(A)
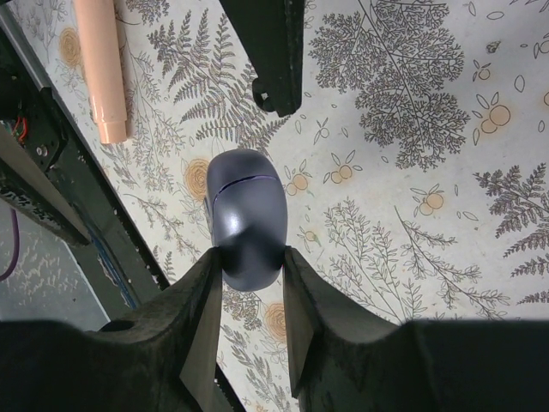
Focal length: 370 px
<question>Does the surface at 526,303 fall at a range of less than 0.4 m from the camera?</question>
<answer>Yes</answer>
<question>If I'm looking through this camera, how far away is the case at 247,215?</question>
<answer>0.127 m</answer>
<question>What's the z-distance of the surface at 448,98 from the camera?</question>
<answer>0.224 m</answer>
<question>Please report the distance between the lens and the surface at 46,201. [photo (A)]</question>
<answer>0.104 m</answer>
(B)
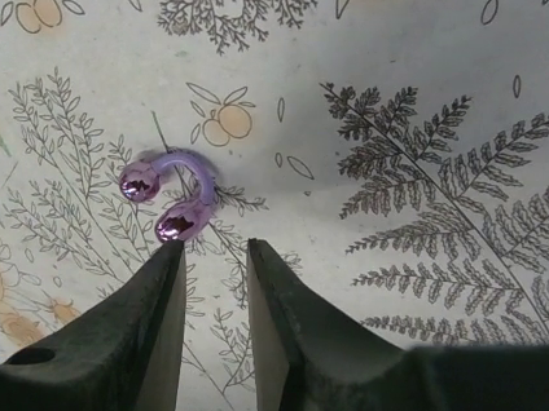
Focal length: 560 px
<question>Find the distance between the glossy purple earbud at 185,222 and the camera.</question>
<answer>0.165 m</answer>
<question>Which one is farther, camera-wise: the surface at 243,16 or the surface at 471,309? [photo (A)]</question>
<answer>The surface at 471,309</answer>
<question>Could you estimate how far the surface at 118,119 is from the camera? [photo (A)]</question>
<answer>0.345 m</answer>
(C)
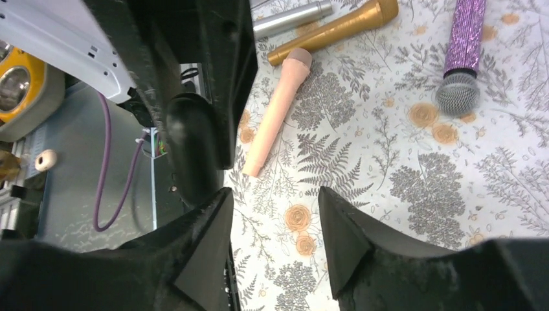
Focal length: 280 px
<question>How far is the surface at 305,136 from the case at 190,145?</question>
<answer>0.329 m</answer>
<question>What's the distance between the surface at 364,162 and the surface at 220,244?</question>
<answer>0.337 m</answer>
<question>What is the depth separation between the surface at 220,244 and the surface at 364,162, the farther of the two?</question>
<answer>0.299 m</answer>
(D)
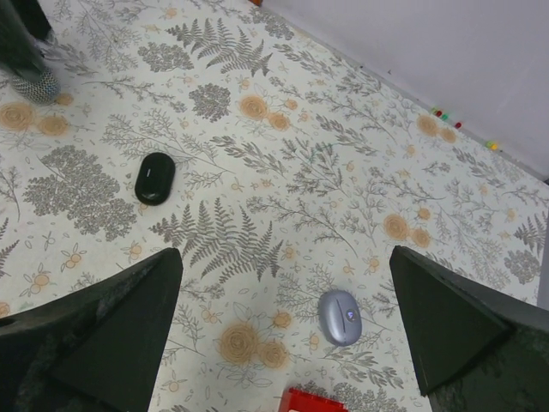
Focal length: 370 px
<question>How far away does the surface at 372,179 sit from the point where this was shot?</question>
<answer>0.534 m</answer>
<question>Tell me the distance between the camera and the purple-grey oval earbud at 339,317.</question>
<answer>0.421 m</answer>
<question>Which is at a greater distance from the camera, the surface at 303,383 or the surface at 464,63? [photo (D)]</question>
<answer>The surface at 464,63</answer>
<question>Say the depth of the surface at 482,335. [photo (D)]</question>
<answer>0.078 m</answer>
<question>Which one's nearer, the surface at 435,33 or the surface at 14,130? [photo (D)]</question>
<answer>The surface at 14,130</answer>
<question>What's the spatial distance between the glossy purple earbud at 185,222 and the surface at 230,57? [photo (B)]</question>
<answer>0.051 m</answer>
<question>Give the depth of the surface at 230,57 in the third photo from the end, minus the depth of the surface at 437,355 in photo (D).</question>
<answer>0.039 m</answer>
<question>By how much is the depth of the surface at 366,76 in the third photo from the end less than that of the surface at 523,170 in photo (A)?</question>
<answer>0.080 m</answer>
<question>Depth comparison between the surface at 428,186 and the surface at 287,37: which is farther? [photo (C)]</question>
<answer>The surface at 287,37</answer>
